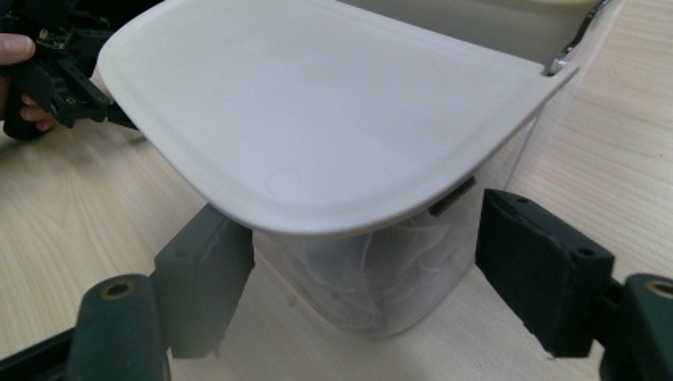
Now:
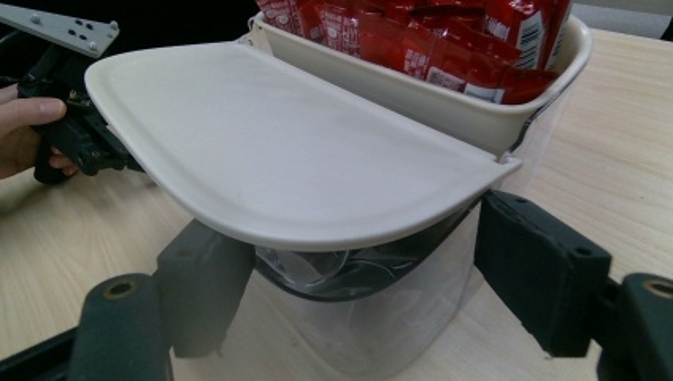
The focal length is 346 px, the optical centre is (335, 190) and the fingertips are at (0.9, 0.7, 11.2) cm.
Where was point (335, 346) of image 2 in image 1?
[343, 296]
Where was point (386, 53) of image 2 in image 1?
out of view
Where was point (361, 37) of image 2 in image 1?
out of view
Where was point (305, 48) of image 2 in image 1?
out of view
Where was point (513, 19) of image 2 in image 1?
out of view
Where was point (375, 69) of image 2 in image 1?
out of view
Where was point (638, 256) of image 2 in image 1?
[659, 213]
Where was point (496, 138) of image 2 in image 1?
[547, 41]
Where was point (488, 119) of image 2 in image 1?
[538, 18]
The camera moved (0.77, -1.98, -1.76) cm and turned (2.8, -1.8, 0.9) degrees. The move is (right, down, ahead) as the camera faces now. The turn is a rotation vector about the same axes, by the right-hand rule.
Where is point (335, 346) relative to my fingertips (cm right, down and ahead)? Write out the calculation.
Match in image 1: (343, 296)
Lens distortion: small
Without the rotation = (343, 296) rotated by (-2.8, 1.8, -0.9) degrees = (356, 315)
Parallax in y = 315 - 346 = -31 px
Pixels from centre = 315 - 190 = 125 px
Depth = (focal length × move down - pixels from centre × move ahead) / parallax = (346 × (-1.98) - 125 × (-1.76)) / (-31) = (-685.08 - (-220)) / (-31) = -465.08 / (-31) = 15.0 cm
Right of the camera = (x - centre x) × depth / focal length = (335 - 335) × 15.0 / 346 = 0.0 cm
Down from the camera = (y - centre y) × depth / focal length = (346 - 190) × 15.0 / 346 = 6.8 cm
Offset = (right, down, depth) - fingertips = (0.0, 6.8, 15.0) - (0.9, 0.7, 11.2) = (-0.9, 6.1, 3.8) cm
Between the fingers? no
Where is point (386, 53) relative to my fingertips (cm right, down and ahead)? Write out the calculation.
Match in image 1: out of view, so can't triangulate
Estimated depth ≈ 13.1 cm
Right of the camera = (x - centre x) × depth / focal length = (386 - 335) × 13.1 / 346 = 1.9 cm
Down from the camera = (y - centre y) × depth / focal length = (53 - 190) × 13.1 / 346 = -5.2 cm
Offset = (right, down, depth) - fingertips = (1.9, -5.2, 13.1) - (0.9, 0.7, 11.2) = (1.0, -5.9, 1.9) cm
Between the fingers? no
